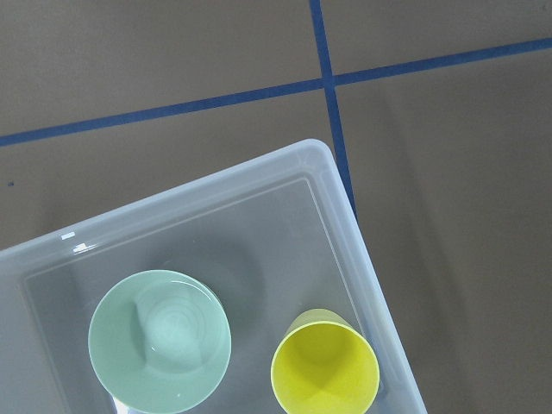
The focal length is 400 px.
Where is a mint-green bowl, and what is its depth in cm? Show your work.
Location: (159, 329)
Opposite edges: (88, 341), (230, 341)
Size in pixels = 230 - 88 = 142 px
True size ≈ 12.1 cm
Depth = focal length · true size / size in pixels = 400 · 12.1 / 142 = 34.1 cm
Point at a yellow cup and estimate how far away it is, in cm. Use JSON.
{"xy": [324, 370], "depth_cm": 35.1}
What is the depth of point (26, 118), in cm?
38.7
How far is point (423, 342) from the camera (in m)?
0.366
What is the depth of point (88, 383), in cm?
37.9
